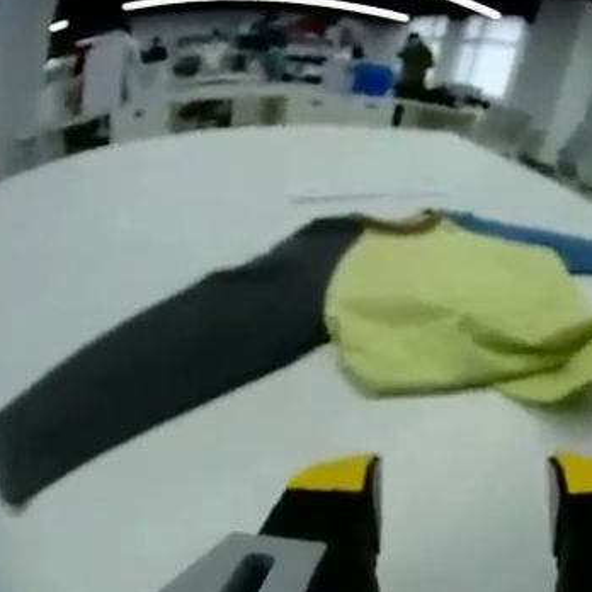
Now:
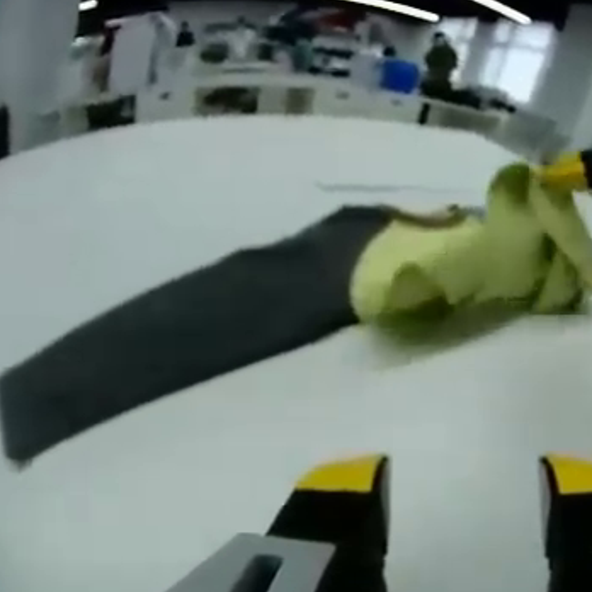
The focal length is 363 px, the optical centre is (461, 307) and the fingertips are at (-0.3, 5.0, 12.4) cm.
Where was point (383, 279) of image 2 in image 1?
[359, 292]
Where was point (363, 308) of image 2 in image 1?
[341, 323]
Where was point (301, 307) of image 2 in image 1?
[280, 326]
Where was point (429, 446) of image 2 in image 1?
[419, 458]
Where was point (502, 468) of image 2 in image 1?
[500, 473]
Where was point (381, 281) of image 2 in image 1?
[358, 294]
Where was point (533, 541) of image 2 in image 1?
[537, 544]
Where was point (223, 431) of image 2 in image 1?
[208, 457]
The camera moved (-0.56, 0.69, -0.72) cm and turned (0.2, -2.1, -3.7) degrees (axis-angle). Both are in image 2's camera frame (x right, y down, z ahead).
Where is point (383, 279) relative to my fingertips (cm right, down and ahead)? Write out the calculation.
In image 1: (359, 292)
Lens distortion: small
With the camera's turn undone = (359, 292) rotated by (-0.2, 2.1, 3.7) degrees = (374, 287)
Shift in x = 374 − 383 = -9 px, too small to triangulate
Depth by eye ≈ 31.3 cm
Right of the camera ≈ -6.9 cm
Down from the camera ≈ -2.4 cm
Offset = (right, down, depth) − fingertips = (-6.9, -2.4, 31.3) − (-0.3, 5.0, 12.4) = (-6.6, -7.4, 18.9) cm
Is that point where the fingertips would close? no
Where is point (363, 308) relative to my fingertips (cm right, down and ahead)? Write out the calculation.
In image 1: (341, 323)
Lens distortion: small
With the camera's turn undone = (341, 323) rotated by (-0.2, 2.1, 3.7) degrees = (355, 317)
Shift in y = 317 − 308 = 9 px, too small to triangulate
Depth by eye ≈ 27.4 cm
Right of the camera ≈ -7.6 cm
Down from the camera ≈ 0.1 cm
Offset = (right, down, depth) − fingertips = (-7.6, 0.1, 27.4) − (-0.3, 5.0, 12.4) = (-7.3, -4.9, 15.0) cm
Is that point where the fingertips would close? no
